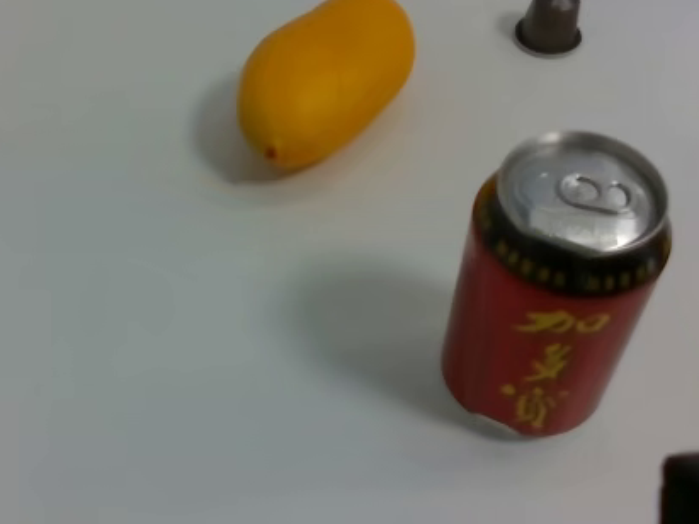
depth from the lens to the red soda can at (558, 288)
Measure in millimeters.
335 mm.

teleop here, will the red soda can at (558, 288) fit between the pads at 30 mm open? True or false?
False.

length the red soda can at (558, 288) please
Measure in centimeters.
11.9 cm.

